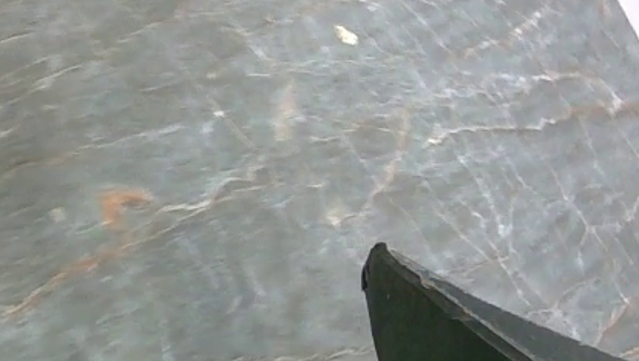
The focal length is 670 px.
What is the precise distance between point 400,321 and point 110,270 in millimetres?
119

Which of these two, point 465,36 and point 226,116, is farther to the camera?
point 465,36

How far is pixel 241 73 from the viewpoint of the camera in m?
0.266

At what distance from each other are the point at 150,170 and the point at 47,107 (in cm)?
4.5

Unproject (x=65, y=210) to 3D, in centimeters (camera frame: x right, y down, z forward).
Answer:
(-8.7, 1.0, 21.9)

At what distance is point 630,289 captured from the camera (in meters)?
0.287

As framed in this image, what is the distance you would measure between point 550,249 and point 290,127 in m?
0.112

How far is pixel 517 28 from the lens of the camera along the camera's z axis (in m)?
0.327

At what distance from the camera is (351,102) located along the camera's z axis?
27.9cm

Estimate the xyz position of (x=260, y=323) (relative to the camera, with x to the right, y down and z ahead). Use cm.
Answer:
(-2.1, 4.9, 22.8)

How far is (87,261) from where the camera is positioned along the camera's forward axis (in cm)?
21.4

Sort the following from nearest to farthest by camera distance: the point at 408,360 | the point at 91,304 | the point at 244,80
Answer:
the point at 408,360 → the point at 91,304 → the point at 244,80

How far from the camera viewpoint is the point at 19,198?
21.4 centimetres

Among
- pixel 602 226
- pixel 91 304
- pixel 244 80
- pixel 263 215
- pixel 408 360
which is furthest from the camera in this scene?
pixel 602 226

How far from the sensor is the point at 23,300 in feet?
0.662

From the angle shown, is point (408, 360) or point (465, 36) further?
point (465, 36)

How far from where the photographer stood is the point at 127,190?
22.9 cm

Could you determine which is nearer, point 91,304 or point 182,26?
point 91,304

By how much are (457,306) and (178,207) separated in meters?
0.140

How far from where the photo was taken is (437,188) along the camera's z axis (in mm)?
276

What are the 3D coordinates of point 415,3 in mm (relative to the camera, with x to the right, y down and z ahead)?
(41, -79, 313)

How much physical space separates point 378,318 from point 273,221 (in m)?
0.101

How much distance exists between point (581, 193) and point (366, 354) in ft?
0.399
